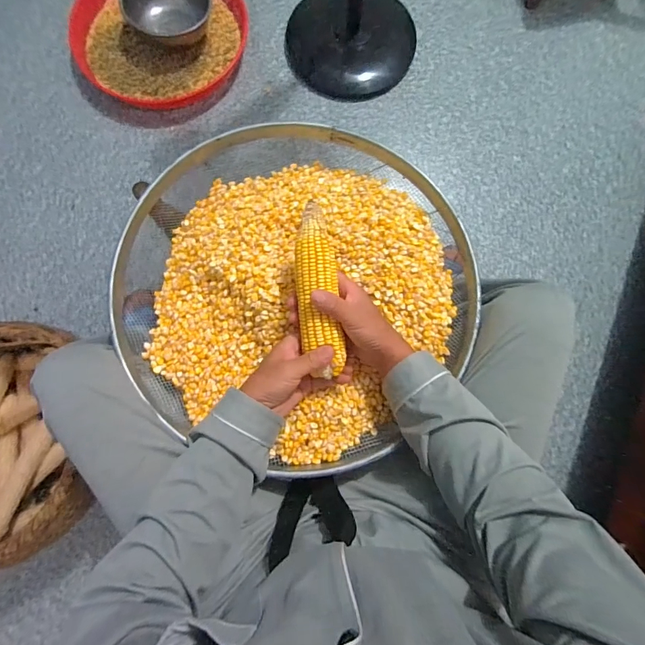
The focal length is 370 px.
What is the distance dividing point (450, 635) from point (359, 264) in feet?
1.336

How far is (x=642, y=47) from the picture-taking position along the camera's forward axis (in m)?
1.069

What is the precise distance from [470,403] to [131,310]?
76.0cm

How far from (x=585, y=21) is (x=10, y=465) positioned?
70.58 inches

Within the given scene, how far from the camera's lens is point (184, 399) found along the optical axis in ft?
1.671

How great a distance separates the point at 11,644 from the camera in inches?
29.85

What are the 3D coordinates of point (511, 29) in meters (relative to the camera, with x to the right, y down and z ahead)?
(0.533, -0.835, 1.042)

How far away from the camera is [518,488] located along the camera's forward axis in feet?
1.250

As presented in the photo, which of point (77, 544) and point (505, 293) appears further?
point (77, 544)

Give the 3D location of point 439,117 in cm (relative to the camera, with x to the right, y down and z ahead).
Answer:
(31.8, -56.4, 100.8)

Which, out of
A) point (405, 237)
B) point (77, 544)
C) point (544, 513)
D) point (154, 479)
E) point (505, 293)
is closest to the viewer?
point (544, 513)

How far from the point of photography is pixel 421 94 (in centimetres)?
101.2

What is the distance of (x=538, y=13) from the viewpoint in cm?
106.9

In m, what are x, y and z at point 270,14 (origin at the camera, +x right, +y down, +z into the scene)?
(-0.150, -0.879, 1.009)

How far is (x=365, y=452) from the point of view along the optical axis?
50.0 cm

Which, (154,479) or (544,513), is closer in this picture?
(544,513)

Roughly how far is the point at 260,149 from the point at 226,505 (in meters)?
0.884

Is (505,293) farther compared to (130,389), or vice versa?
(505,293)

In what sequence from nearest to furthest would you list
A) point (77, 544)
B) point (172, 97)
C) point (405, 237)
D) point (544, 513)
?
point (544, 513), point (405, 237), point (77, 544), point (172, 97)

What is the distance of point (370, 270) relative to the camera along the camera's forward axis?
1.770ft

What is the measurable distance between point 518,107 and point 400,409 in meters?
1.004

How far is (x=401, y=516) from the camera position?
458mm

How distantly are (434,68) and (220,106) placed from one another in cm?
60.4
